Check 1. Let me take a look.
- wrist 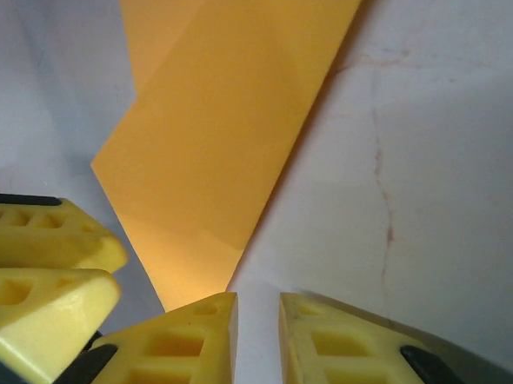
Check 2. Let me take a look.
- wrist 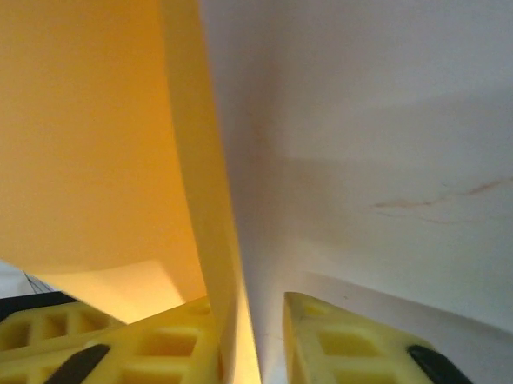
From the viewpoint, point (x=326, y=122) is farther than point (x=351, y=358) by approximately 1 inch.
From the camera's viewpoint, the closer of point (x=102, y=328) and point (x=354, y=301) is point (x=354, y=301).
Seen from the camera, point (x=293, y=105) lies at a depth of 4 inches.
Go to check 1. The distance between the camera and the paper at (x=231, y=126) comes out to 4 inches.
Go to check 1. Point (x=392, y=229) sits 3 inches from the camera.
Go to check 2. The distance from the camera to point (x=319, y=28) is 3 inches.
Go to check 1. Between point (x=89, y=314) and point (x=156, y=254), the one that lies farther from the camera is point (x=156, y=254).
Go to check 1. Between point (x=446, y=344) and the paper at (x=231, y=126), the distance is 3 inches.
